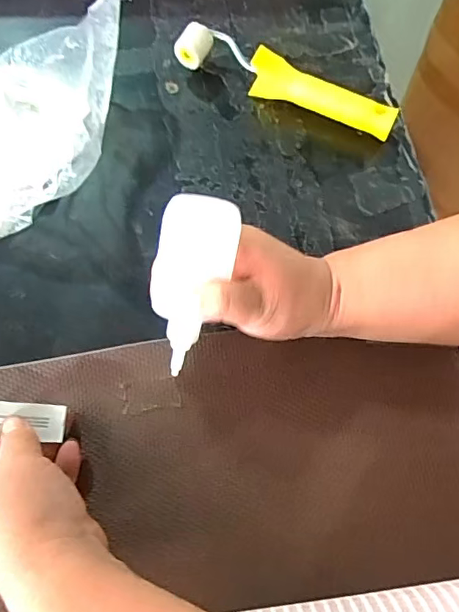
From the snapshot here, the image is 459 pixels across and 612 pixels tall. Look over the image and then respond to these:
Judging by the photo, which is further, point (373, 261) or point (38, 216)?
point (38, 216)

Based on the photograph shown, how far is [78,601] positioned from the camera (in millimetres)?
211

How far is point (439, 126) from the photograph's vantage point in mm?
1037

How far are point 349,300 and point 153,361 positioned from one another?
143mm

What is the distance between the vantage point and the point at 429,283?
1.017 ft

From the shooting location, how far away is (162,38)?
1.666 feet

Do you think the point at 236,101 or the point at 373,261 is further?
the point at 236,101

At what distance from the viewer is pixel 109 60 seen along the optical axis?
0.43 metres

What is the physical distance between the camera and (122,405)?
353 millimetres

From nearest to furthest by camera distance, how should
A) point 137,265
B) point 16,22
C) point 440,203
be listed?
point 137,265 → point 16,22 → point 440,203

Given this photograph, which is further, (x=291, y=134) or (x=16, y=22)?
(x=16, y=22)

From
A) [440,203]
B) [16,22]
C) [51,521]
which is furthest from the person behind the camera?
[440,203]

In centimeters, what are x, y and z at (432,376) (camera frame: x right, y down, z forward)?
(14.9, 5.2, 35.4)

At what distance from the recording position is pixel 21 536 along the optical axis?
0.789ft

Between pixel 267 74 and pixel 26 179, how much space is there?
0.22 metres

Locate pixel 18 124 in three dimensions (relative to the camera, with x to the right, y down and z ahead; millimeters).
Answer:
(-175, -149, 443)

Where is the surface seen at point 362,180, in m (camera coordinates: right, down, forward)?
(0.115, -0.106, 0.436)

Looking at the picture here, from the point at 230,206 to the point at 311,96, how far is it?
0.21m

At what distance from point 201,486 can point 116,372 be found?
101 mm

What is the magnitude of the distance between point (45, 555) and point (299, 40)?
49.1 centimetres

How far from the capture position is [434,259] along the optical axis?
12.44 inches

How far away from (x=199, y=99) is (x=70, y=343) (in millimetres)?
253

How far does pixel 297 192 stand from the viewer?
43.4cm
